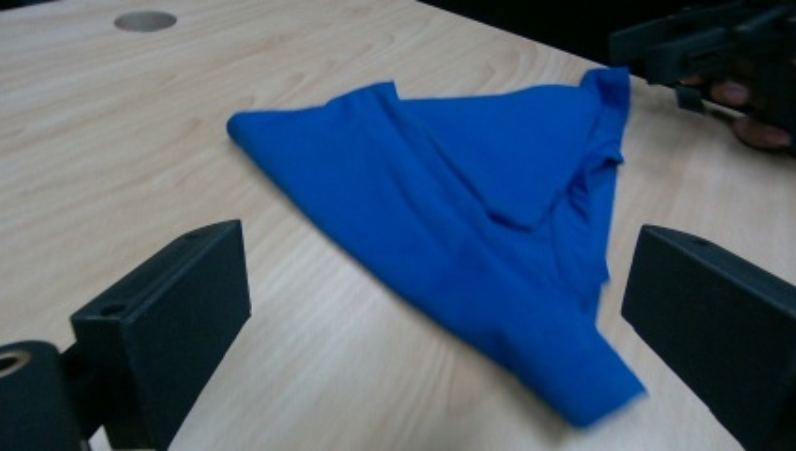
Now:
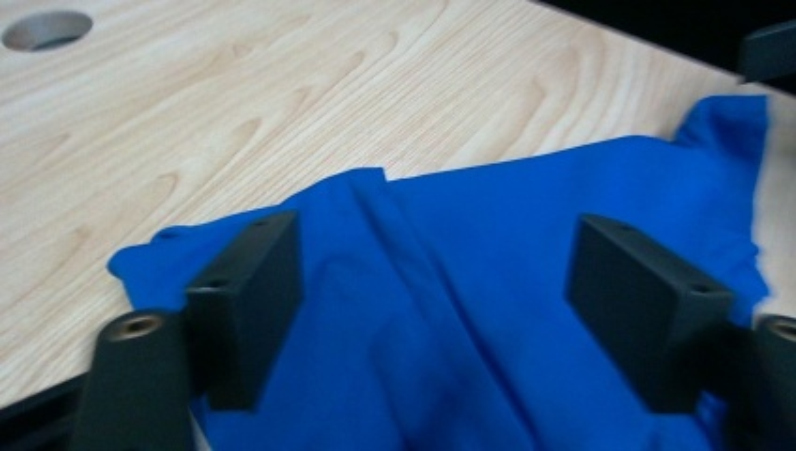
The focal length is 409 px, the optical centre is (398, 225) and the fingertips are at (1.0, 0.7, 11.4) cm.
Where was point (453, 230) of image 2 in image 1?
[437, 121]
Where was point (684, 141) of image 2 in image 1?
[581, 89]
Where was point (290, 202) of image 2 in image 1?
[332, 103]
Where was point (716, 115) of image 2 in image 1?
[599, 80]
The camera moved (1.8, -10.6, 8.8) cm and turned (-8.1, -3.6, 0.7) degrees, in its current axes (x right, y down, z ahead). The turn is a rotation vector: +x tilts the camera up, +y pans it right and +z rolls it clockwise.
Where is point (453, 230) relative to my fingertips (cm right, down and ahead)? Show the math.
In image 1: (437, 121)
Lens distortion: small
Corrected for the turn = (437, 121) rotated by (8.1, 3.6, -0.7) degrees = (464, 55)
Parallax in y = 55 - 230 = -175 px
Pixels from centre = 55 - 225 = -170 px
Depth = (focal length * move down - pixels from centre * move ahead) / parallax = (409 * (-10.6) - (-170) * 8.8) / (-175) = (-4335.4 - (-1496)) / (-175) = -2839.4 / (-175) = 16.2 cm
Right of the camera = (x - centre x) * depth / focal length = (453 - 398) * 16.2 / 409 = 2.2 cm
Down from the camera = (y - centre y) * depth / focal length = (230 - 225) * 16.2 / 409 = 0.2 cm
Offset = (right, down, depth) - fingertips = (2.2, 0.2, 16.2) - (1.0, 0.7, 11.4) = (1.2, -0.5, 4.8) cm
Would closing now pinch that exact spot? no
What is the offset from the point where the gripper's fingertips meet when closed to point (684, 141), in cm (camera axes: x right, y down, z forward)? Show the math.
In image 1: (581, 89)
Lens distortion: small
Corrected for the turn = (581, 89) rotated by (8.1, 3.6, -0.7) degrees = (623, 13)
Parallax in y = 13 - 141 = -128 px
Pixels from centre = 13 - 225 = -212 px
Depth = (focal length * move down - pixels from centre * move ahead) / parallax = (409 * (-10.6) - (-212) * 8.8) / (-128) = (-4335.4 - (-1865.6)) / (-128) = -2469.8 / (-128) = 19.3 cm
Right of the camera ≈ 13.7 cm
Down from the camera ≈ -4.0 cm
Offset = (right, down, depth) - fingertips = (13.7, -4.0, 19.3) - (1.0, 0.7, 11.4) = (12.7, -4.7, 7.9) cm
Would closing now pinch that exact spot? no
